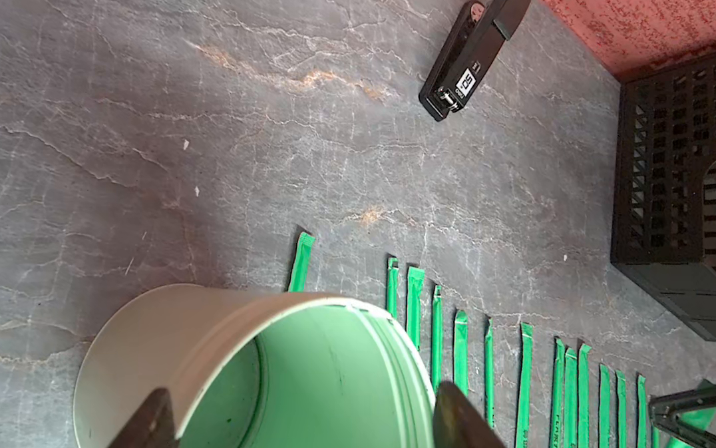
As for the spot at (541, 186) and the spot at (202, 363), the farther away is the spot at (541, 186).
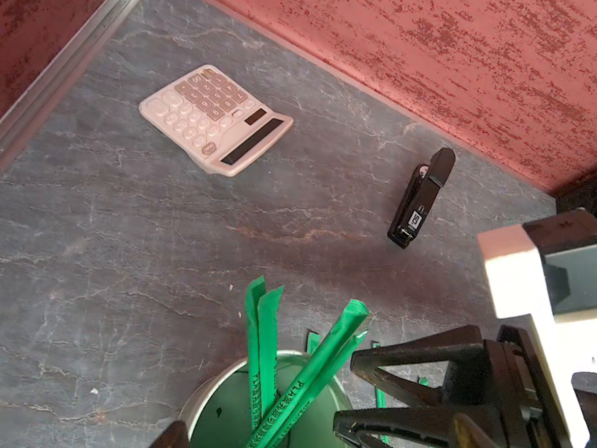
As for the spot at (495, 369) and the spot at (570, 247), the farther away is the spot at (495, 369).
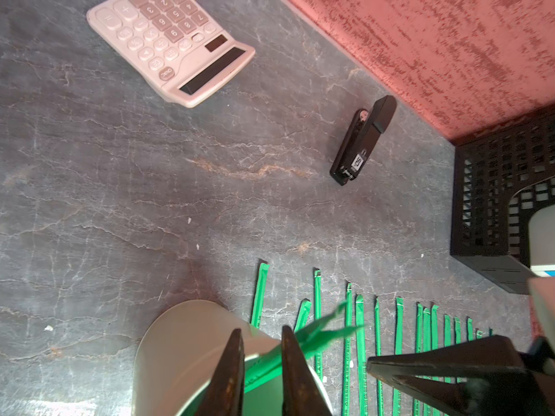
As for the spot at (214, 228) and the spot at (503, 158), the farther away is the spot at (503, 158).
